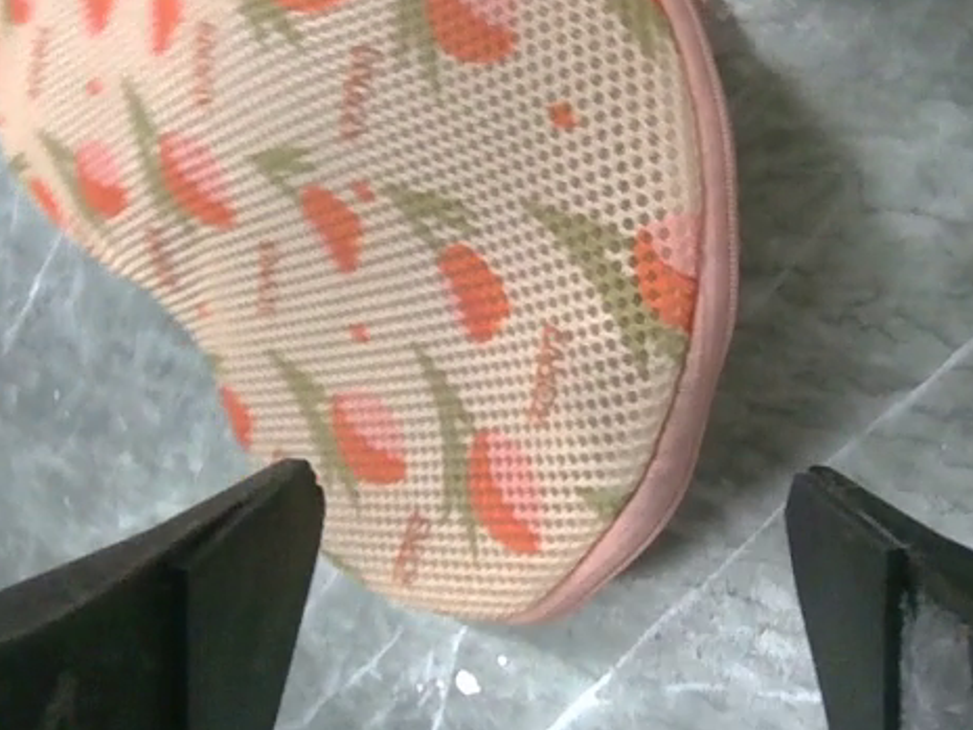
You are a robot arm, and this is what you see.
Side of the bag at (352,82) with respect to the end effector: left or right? Left.
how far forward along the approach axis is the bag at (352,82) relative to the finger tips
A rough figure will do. About 4 inches.
